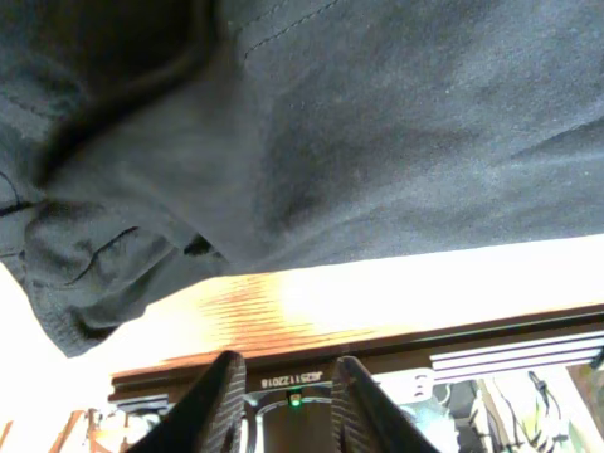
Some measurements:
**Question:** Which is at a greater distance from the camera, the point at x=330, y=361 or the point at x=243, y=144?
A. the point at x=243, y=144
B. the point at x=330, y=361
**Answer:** B.

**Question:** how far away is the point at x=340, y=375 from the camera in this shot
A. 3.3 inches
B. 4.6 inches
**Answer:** A.

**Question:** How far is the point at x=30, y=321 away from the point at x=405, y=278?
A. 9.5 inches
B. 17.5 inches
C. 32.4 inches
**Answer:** A.

